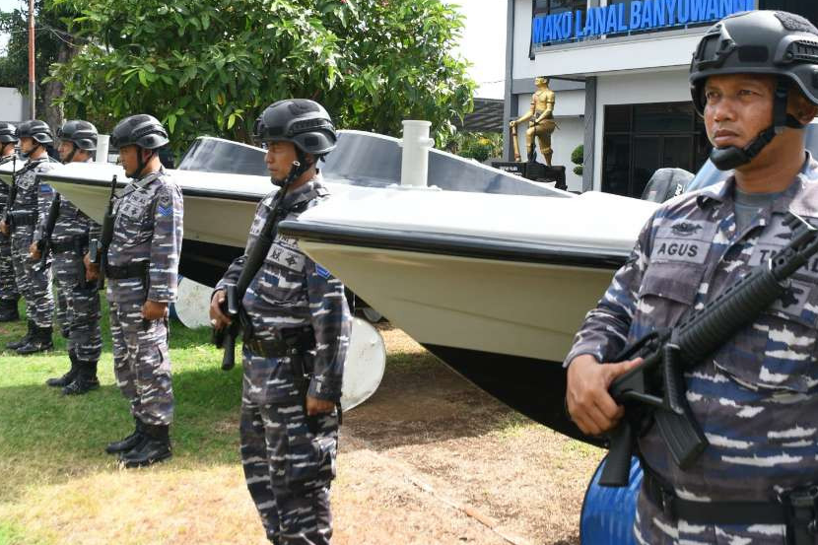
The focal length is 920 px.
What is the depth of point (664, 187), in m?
5.199
